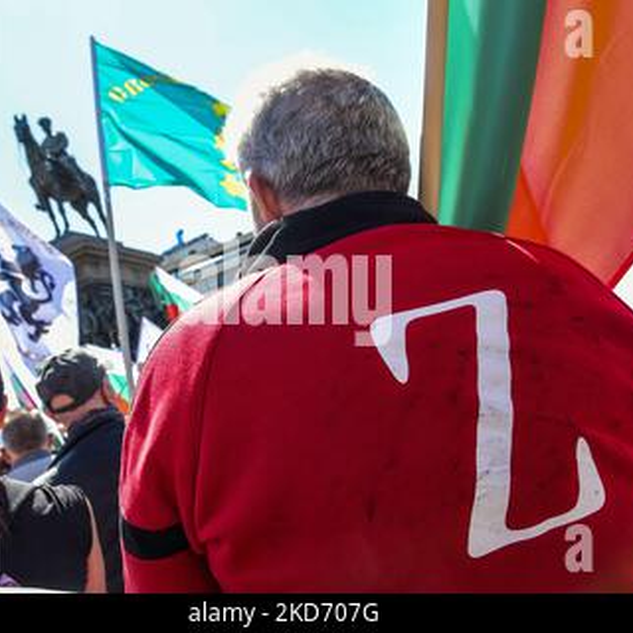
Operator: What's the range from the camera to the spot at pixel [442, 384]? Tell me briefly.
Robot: 2.06 m or so.
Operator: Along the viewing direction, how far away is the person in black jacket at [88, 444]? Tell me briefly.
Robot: The camera is 3.41 m from the person in black jacket at [88, 444].
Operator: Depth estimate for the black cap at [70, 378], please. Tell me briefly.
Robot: 3.67 m or so.
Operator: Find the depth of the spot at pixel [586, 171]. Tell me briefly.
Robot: That's 2.52 m.
